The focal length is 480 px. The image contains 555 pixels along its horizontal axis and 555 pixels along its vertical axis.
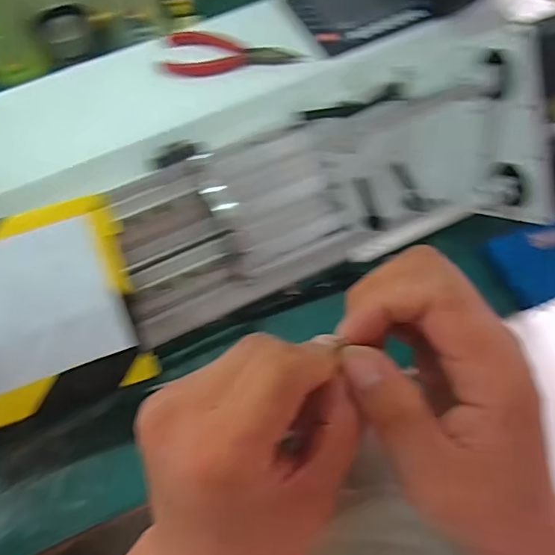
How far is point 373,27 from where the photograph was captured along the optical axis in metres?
0.44

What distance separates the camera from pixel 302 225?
1.443ft

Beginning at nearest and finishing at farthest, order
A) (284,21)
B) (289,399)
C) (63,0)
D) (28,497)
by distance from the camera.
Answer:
(289,399), (28,497), (284,21), (63,0)

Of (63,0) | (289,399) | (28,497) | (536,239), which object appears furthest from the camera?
(63,0)

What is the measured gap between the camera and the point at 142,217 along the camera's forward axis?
376mm

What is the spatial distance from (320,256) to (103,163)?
210 millimetres

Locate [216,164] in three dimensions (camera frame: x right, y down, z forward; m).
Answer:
(-0.049, -0.091, 0.386)

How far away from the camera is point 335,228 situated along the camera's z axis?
44.6 centimetres

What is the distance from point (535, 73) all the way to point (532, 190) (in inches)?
3.20

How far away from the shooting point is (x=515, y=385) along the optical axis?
0.19 metres

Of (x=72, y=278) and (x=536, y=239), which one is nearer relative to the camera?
(x=72, y=278)

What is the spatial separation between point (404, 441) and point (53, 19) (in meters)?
0.64

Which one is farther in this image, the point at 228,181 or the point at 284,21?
the point at 284,21

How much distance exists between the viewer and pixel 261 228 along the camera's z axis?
0.43m

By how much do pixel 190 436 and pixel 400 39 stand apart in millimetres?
397

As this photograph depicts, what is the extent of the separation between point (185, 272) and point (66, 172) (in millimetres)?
128

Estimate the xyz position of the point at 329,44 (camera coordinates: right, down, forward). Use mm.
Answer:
(46, -210, 433)

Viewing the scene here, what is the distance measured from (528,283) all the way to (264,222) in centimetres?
26.7

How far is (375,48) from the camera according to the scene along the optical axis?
43.2 cm

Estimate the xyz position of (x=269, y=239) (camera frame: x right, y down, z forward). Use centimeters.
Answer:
(-0.8, -3.5, 43.4)

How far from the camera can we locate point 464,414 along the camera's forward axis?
20.7cm

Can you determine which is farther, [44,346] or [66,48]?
[66,48]

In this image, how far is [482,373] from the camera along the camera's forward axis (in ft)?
0.64
